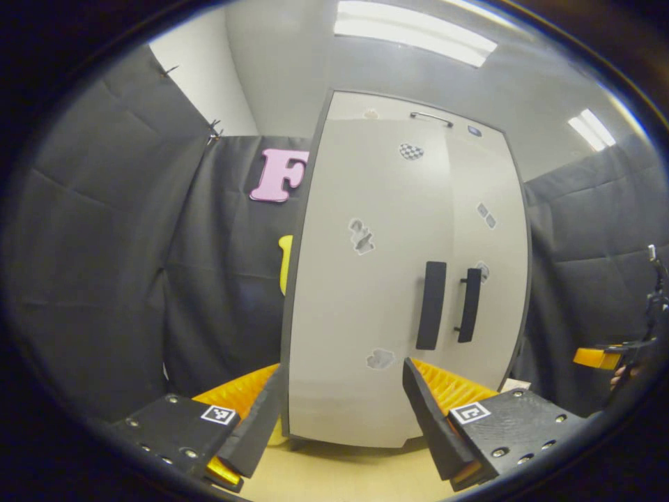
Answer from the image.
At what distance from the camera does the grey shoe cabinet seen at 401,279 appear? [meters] approximately 0.385 m
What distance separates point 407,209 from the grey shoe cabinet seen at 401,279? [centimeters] approximately 15.3 cm
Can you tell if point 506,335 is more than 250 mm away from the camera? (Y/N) Y
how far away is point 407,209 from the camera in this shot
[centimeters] approximately 40.8 cm
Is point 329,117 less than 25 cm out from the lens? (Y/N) N
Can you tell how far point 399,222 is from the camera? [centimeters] approximately 40.1 cm
